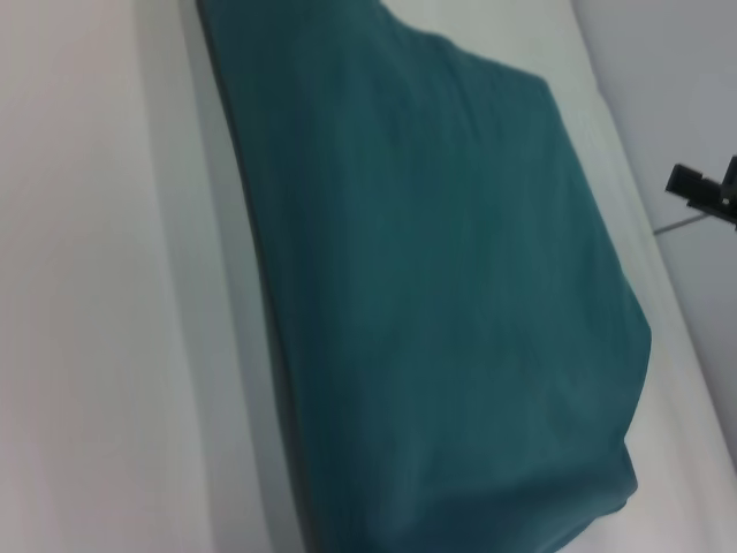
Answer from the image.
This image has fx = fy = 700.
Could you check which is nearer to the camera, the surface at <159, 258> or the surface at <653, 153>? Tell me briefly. The surface at <159, 258> is nearer.
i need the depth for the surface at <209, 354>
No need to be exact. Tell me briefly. Close to 197 mm.
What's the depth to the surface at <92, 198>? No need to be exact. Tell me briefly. Approximately 183 mm.
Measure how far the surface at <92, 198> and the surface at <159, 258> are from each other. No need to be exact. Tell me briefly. Looks like 23 mm.
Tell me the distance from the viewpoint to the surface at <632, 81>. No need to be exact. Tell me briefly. Roughly 848 mm.
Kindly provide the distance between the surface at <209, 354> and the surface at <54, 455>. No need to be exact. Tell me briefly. I get 54 mm.
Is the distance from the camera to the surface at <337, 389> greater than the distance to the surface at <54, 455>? Yes.
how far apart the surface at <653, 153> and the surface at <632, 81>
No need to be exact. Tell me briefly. About 93 mm.
